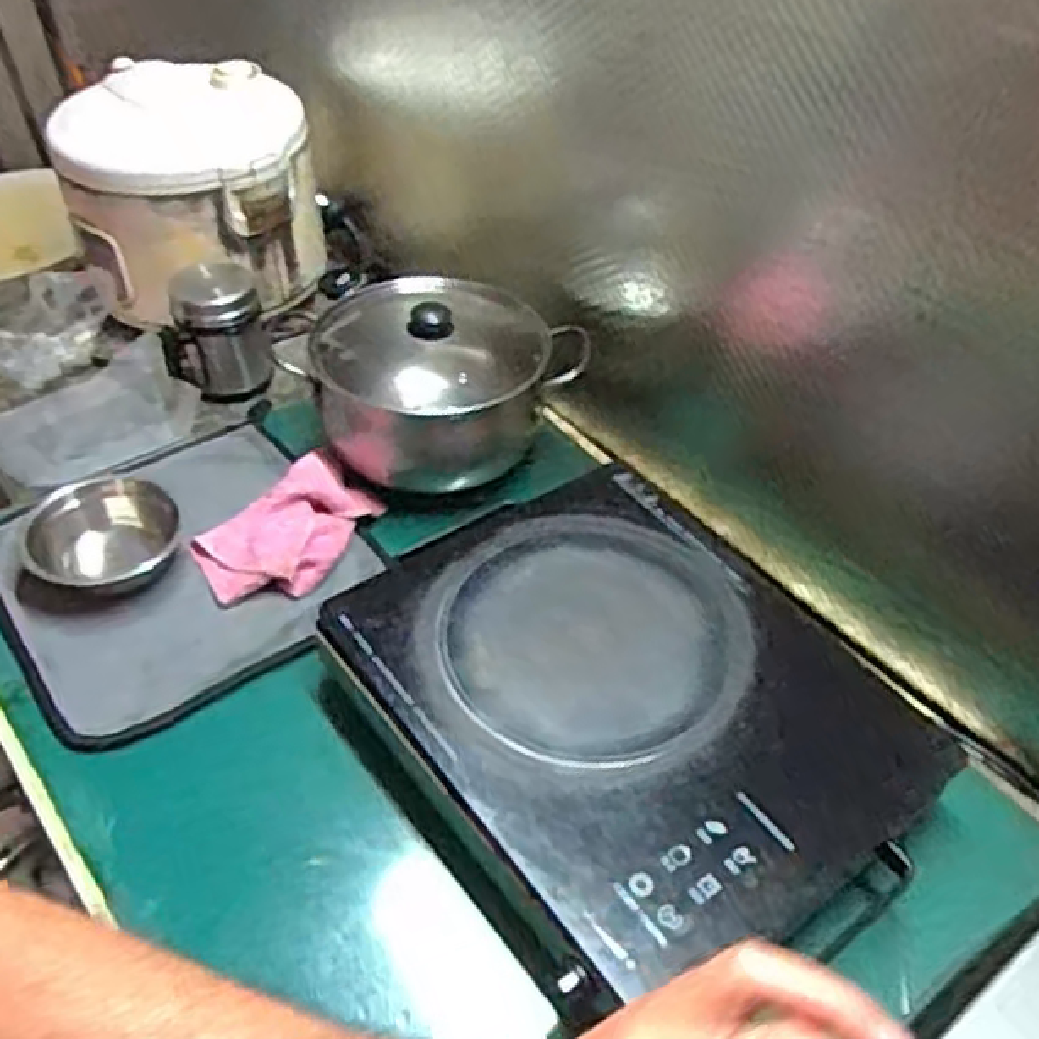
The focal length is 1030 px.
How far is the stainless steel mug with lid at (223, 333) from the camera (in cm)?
107.8
